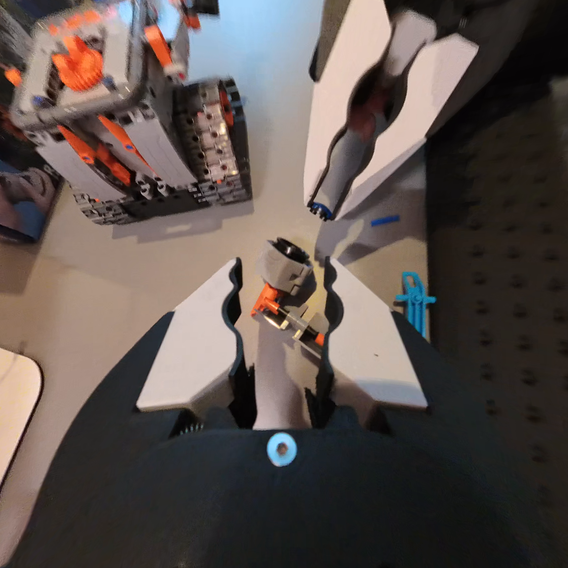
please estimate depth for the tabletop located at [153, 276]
Looks like 9.3 in.
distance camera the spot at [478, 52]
Close to 4.5 in.
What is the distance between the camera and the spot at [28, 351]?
It's roughly 9.2 in from the lens.
